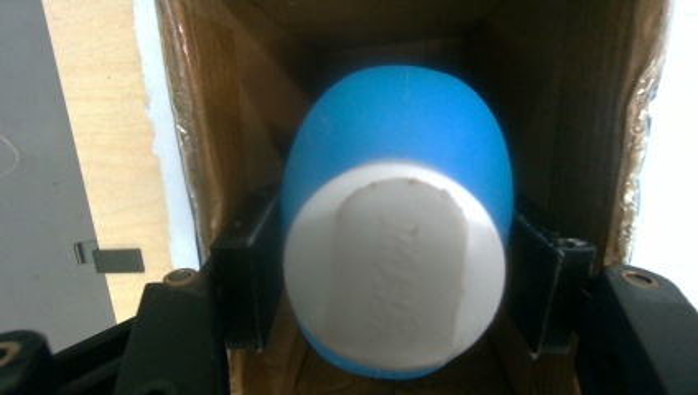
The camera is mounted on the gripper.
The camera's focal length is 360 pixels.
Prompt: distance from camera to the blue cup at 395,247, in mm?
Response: 67 mm

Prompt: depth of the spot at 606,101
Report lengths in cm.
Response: 8.6 cm

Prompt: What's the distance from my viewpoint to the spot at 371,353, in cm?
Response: 7.2 cm

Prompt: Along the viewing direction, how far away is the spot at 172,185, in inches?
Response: 10.6 in

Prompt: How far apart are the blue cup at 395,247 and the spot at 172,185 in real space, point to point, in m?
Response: 0.248 m

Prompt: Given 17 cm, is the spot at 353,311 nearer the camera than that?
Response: yes

